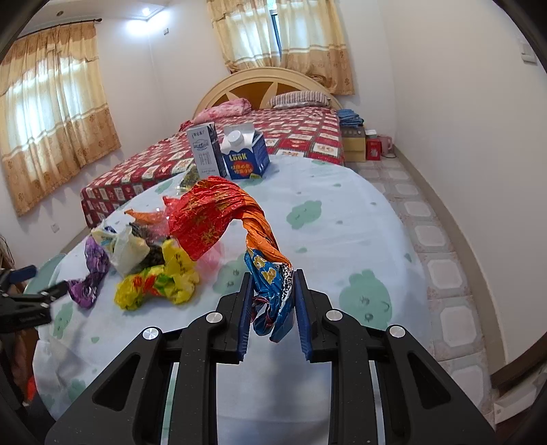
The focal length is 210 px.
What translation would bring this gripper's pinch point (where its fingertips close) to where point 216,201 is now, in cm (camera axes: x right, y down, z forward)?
(-3.9, -5.3, 1.7)

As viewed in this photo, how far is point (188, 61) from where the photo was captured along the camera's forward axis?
2095mm

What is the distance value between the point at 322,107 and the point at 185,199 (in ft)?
6.628

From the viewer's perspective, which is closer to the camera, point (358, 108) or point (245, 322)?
point (245, 322)

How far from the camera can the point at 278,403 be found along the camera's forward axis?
99mm

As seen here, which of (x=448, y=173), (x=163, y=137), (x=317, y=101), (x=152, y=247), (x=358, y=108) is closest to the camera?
(x=152, y=247)

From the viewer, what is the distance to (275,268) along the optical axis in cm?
11.4

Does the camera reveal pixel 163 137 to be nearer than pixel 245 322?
No

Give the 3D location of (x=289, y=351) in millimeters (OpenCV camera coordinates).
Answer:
(13, 91, 131)

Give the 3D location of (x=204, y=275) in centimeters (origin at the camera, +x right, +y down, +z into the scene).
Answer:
(-7.3, 5.6, 22.1)

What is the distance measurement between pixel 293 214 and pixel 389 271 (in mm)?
152

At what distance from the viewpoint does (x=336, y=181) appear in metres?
0.338

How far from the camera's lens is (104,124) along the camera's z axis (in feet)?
5.508

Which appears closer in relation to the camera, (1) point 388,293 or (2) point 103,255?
(1) point 388,293

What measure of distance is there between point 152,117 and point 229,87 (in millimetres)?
1226

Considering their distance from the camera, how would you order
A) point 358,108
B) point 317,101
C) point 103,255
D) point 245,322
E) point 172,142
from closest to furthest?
point 245,322
point 103,255
point 172,142
point 317,101
point 358,108

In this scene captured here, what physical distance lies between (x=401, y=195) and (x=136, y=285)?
1.682 metres

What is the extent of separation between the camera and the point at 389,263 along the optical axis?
0.179 m

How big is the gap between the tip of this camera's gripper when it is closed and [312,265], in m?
0.082

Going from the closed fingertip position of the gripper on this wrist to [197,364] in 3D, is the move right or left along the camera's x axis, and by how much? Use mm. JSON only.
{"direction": "left", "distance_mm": 23}

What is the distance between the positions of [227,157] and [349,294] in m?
0.356

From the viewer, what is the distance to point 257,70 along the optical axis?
2021mm

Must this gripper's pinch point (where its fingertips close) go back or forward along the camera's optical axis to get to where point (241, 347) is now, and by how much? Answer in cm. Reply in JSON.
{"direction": "back", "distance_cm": 6.2}

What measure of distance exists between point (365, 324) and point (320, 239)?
0.375ft

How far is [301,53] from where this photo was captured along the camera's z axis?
1810mm

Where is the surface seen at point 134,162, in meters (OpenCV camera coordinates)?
(-0.867, -0.395, 1.103)

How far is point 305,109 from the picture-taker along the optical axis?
1.616 m
